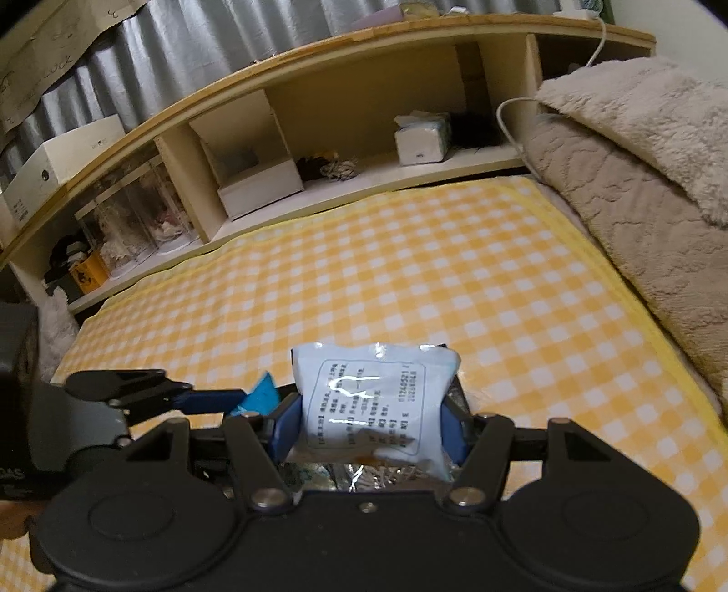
Say whether the yellow-and-white checked sheet at 410,273 is located less than 30 inches from the camera that shot this. (Y/N)
Y

depth of the tissue box at 421,137
Approximately 23.0 inches.

Which is further off, the white pouch at 373,405 or the wooden headboard shelf at 319,59?
The wooden headboard shelf is farther.

For the point at 428,119 and the point at 459,484, whose distance to the camera is larger?
That's the point at 428,119.

Depth to the point at 552,88, please.
Estimated at 15.5 inches.

Work out how far the point at 219,324 is from the camera's viewpoint.
Approximately 18.1 inches.

The wooden headboard shelf at 319,59 is how far from the white pouch at 373,405?
21.4 inches

